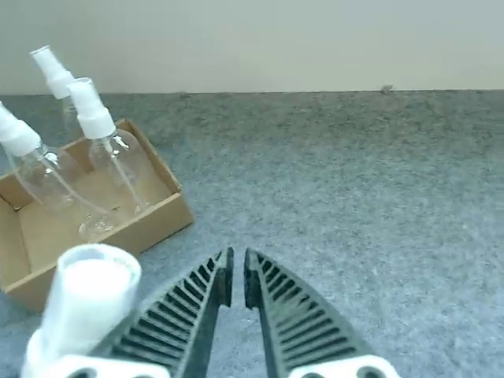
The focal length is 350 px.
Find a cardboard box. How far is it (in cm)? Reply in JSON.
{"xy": [35, 236], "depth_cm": 35.1}
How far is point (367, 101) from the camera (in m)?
0.41
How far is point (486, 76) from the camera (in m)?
0.39
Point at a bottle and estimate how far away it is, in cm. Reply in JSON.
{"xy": [58, 76], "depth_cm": 29.9}
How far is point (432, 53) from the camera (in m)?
0.38
